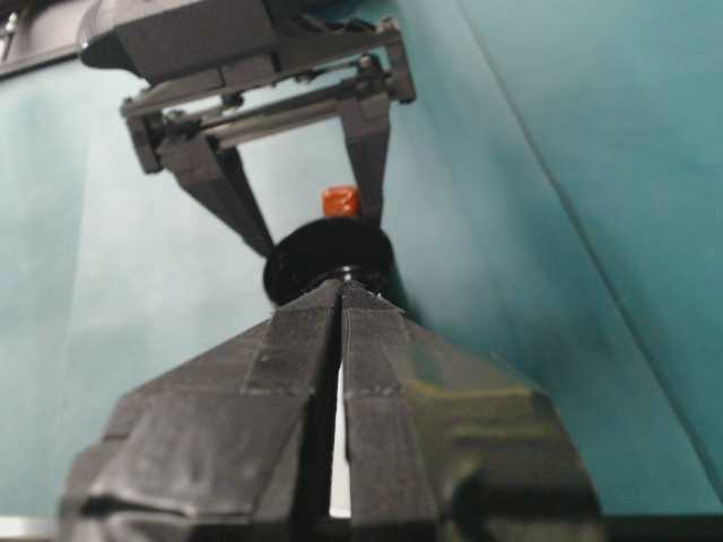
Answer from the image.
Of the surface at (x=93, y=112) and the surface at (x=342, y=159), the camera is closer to the surface at (x=342, y=159).
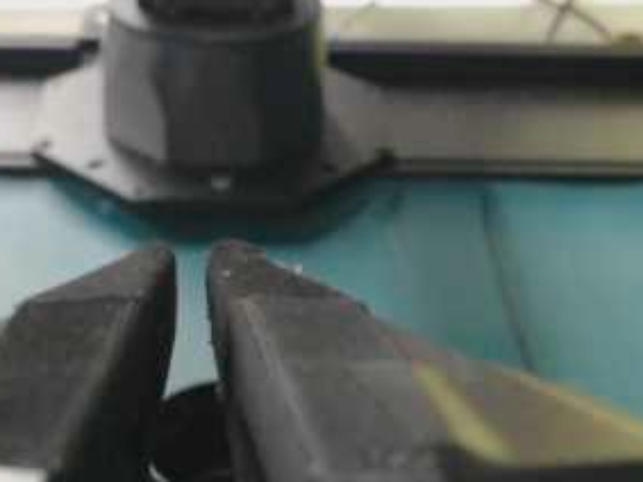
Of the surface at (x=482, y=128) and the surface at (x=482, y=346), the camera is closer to the surface at (x=482, y=346).
